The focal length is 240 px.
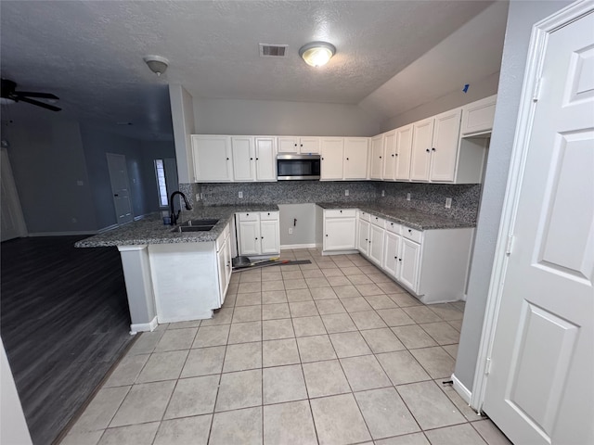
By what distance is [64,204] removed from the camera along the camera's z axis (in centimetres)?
556

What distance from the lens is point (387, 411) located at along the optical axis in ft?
4.72

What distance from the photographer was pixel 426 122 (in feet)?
9.22

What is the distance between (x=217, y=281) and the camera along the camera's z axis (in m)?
2.33

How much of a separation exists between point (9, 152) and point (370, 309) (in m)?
7.98

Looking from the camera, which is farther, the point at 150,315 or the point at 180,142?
the point at 180,142

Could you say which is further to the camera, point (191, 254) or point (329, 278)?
point (329, 278)

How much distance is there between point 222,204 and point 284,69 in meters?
2.38

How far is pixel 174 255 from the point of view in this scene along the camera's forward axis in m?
2.19

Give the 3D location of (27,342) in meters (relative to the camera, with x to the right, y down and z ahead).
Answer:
(-2.35, 1.05, 2.06)

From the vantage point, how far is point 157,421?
1.39 m

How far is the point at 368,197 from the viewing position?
4629 mm

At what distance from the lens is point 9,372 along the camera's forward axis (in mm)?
760

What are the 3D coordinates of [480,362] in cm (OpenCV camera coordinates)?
(108, 83, 139)

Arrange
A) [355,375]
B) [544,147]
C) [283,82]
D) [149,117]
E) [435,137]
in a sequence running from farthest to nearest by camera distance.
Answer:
[149,117]
[283,82]
[435,137]
[355,375]
[544,147]

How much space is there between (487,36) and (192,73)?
3.05m

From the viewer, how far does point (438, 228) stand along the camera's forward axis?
2.46 meters

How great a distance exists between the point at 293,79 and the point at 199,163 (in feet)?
6.19

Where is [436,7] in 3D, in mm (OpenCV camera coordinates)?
(1046, -1609, 1765)

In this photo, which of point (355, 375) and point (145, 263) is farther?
point (145, 263)

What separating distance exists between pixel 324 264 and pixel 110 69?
3.73 metres

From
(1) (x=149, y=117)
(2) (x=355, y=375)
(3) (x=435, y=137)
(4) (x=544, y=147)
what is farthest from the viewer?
(1) (x=149, y=117)

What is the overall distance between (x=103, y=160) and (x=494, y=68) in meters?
7.87
